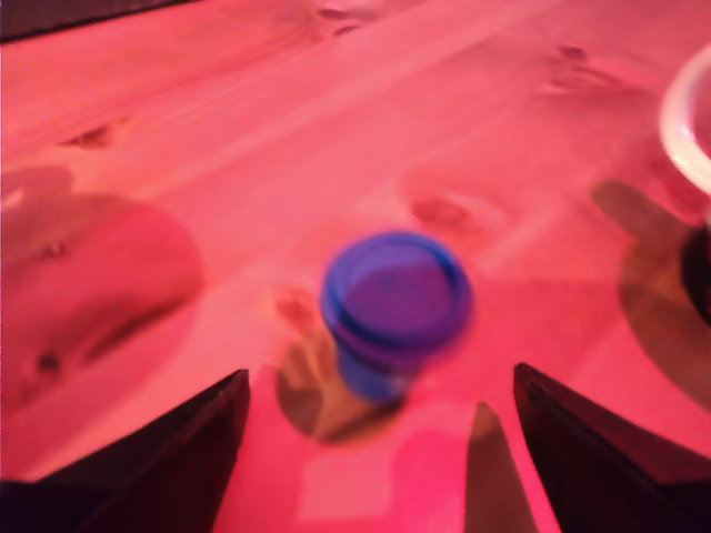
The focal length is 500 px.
From the lens, the surface at 160,198 is about 17.9 cm away.
From where the picture was taken, the dark blue capsule at 393,307 is about 10.9 cm away.
The photo places the surface at 387,180 at a depth of 19.5 cm.
The camera depth at the surface at 366,408 is 13.8 cm.
